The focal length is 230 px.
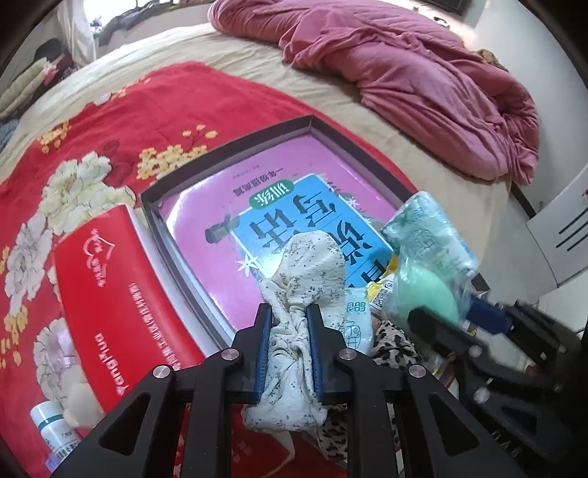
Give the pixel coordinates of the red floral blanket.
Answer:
[74,146]

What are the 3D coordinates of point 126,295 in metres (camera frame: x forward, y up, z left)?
(0.091, -0.022, 0.083)

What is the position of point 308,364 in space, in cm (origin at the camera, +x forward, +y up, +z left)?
(8.9, -4.9, -0.8)

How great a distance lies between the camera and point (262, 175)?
23.1 cm

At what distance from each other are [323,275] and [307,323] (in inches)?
1.13

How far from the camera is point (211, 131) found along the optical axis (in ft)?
0.870

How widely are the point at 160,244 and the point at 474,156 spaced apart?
474 millimetres

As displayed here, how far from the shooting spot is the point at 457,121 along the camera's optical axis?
0.264 meters

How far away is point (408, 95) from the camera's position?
0.275m

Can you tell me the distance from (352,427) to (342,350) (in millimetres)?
33

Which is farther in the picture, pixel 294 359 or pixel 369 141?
pixel 369 141

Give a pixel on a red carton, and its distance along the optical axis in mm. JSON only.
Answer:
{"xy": [121, 279], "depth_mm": 94}

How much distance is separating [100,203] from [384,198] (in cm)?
34.1

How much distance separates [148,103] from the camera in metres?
0.291

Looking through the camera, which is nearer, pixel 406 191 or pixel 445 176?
pixel 406 191

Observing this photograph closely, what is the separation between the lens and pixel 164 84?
0.320 metres

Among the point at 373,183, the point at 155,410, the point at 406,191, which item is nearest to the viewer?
the point at 155,410

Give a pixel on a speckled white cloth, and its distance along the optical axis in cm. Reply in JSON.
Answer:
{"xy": [308, 272], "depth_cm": 12.0}

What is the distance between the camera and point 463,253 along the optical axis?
127mm

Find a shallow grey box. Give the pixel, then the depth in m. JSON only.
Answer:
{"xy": [235, 145], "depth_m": 0.221}

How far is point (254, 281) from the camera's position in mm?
184
